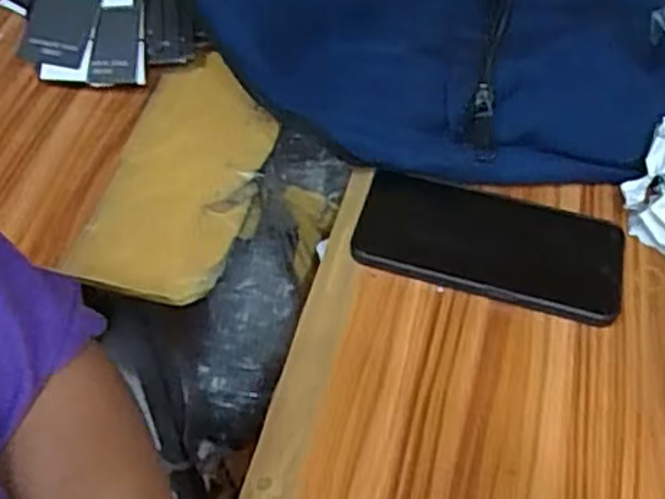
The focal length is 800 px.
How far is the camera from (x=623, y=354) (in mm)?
486

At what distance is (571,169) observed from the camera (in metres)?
0.55

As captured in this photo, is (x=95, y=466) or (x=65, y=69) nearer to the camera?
(x=95, y=466)

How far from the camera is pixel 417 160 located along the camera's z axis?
1.787 ft

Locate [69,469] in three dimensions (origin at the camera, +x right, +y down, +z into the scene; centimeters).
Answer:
(-9.7, 8.0, 31.8)

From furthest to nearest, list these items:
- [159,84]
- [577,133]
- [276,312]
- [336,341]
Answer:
[276,312]
[159,84]
[577,133]
[336,341]

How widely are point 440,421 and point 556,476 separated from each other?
0.07m

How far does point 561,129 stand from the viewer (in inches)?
21.20

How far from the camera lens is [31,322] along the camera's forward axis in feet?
1.11

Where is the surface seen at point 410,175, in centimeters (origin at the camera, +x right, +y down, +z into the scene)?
(5.4, -5.1, 54.8)

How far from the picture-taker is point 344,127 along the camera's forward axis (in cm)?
53.4

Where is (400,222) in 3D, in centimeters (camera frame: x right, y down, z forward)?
(4.5, -1.8, 52.4)

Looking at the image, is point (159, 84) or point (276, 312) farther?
point (276, 312)

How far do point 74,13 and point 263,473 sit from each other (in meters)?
0.36

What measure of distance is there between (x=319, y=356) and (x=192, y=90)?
9.40 inches

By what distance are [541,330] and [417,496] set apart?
127 millimetres

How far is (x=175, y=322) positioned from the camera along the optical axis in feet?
2.25

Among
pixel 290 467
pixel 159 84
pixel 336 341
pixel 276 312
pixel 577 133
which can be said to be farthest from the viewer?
pixel 276 312

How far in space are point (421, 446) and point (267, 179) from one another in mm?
206

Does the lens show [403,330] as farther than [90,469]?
Yes

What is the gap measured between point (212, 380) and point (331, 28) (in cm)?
32.0

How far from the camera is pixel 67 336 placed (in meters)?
0.36

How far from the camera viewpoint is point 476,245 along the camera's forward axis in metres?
0.52
